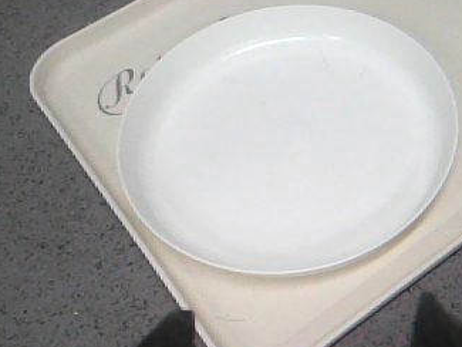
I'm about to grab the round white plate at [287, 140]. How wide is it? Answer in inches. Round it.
7in.
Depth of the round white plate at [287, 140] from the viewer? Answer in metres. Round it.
0.39m.
